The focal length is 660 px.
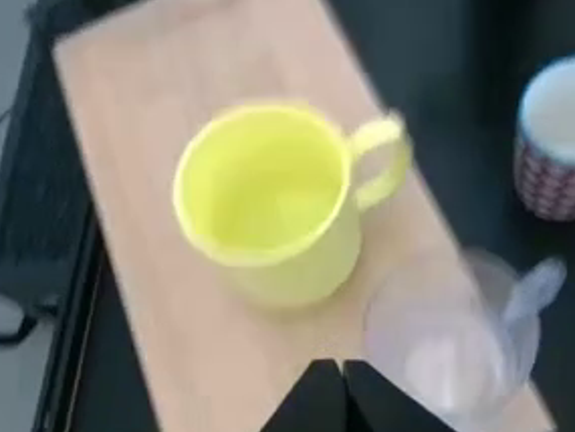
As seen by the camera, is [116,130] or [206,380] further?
[116,130]

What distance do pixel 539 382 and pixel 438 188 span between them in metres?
0.174

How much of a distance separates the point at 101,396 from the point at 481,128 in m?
0.391

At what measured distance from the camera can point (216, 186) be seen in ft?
1.110

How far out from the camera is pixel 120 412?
524mm

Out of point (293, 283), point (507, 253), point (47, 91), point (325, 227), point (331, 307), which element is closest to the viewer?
point (325, 227)

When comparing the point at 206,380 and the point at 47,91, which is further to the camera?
the point at 47,91

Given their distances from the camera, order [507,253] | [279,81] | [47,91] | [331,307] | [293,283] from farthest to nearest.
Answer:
[47,91] > [507,253] > [279,81] > [331,307] > [293,283]

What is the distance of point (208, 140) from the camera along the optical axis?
330mm

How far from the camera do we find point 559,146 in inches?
16.95

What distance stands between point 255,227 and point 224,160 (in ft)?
0.144

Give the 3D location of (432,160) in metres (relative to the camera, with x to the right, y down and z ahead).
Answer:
(0.122, -0.046, 0.559)

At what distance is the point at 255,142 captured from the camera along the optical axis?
34.2 cm

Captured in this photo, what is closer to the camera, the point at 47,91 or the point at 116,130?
the point at 116,130

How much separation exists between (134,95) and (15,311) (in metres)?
1.100

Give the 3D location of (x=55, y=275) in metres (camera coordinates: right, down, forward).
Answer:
(-0.330, 0.085, 0.921)

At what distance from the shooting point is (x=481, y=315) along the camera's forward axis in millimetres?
342

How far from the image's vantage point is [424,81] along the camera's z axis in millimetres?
593

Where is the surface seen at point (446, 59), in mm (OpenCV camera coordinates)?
(142, -138, 599)

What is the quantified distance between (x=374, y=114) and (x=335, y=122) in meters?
0.024

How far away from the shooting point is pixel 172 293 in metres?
0.390

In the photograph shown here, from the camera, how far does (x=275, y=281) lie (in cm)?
31.9

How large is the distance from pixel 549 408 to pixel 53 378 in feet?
1.291
